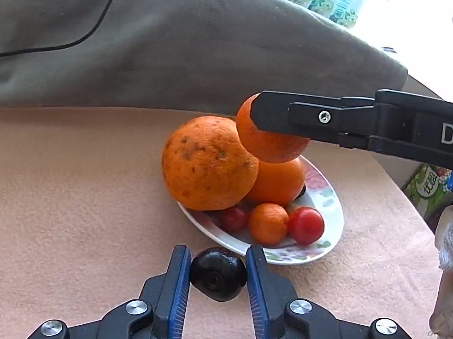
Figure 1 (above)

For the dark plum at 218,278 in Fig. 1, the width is 0.024 metres.
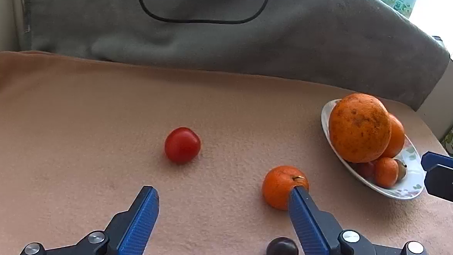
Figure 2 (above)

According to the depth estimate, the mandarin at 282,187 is 0.186 metres from the camera.
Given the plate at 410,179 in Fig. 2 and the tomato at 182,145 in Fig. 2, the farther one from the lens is the plate.
